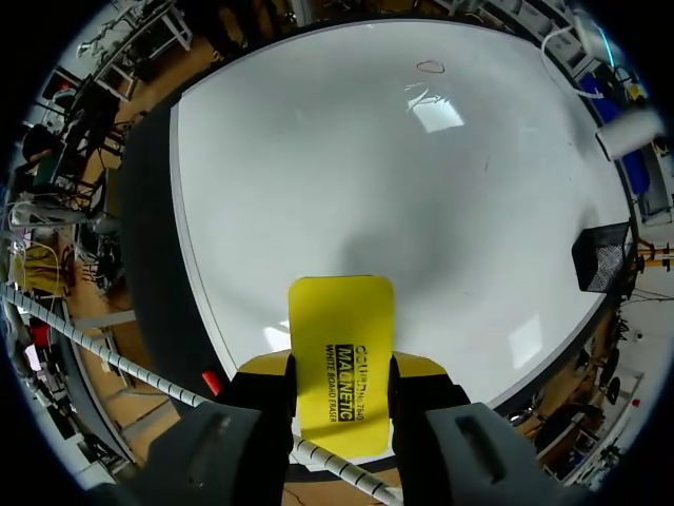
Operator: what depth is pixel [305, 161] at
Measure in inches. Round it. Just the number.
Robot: 8
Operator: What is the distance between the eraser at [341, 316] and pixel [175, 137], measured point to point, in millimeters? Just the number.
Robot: 328
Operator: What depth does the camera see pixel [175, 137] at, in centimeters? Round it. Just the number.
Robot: 21
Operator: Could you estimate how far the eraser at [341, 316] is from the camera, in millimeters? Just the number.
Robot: 93
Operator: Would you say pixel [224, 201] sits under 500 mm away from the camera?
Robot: yes
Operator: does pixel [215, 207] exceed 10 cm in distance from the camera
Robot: yes
